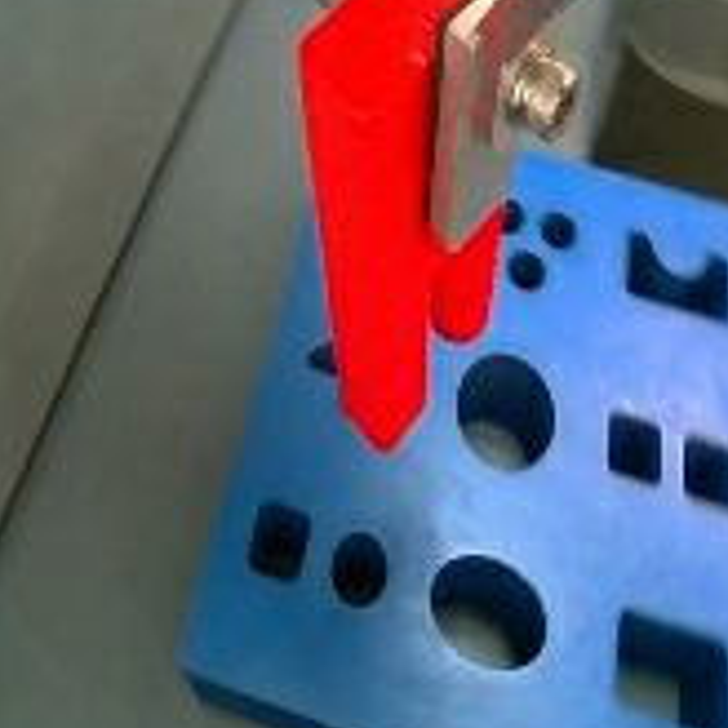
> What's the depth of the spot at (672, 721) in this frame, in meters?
~0.302 m.
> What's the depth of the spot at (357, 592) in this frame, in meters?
~0.316 m.
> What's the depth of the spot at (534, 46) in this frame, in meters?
~0.112 m.
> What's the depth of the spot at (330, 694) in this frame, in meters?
~0.260 m.
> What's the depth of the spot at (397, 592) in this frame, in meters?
~0.274 m.
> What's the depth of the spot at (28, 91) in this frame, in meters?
~0.349 m.
